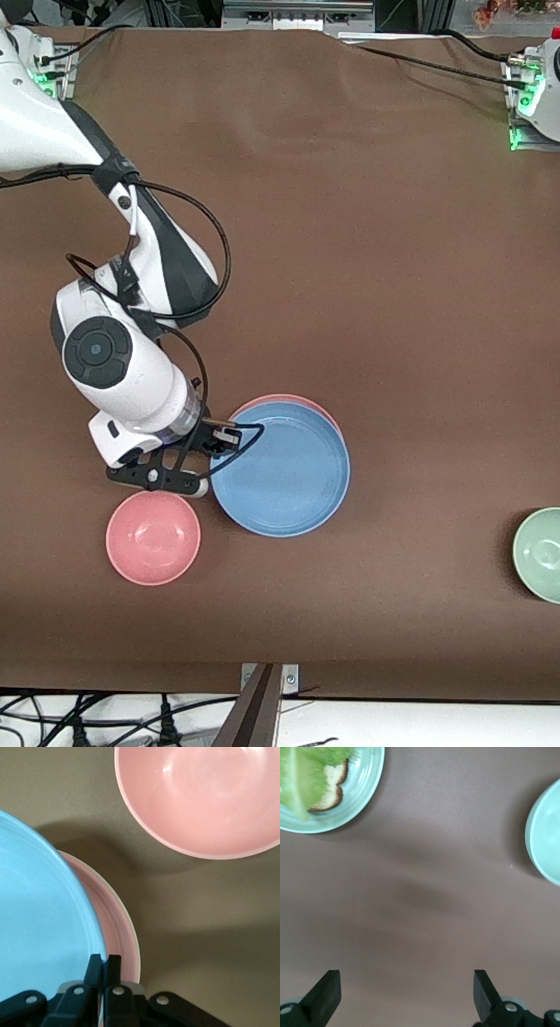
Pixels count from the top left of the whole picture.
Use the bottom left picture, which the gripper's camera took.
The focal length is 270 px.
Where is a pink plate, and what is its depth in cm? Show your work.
Position in the image: (119, 921)
Edges: (84, 862), (139, 978)
Size in pixels = √((139 - 84)² + (978 - 862)²) = 128 px
Real size ≈ 10.9 cm
Distance = focal length · real size / size in pixels = 270 · 10.9 / 128 = 23.0 cm
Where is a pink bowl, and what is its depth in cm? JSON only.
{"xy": [226, 775], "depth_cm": 20.5}
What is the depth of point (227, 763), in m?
0.20
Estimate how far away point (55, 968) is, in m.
0.19
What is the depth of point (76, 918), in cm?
17.8
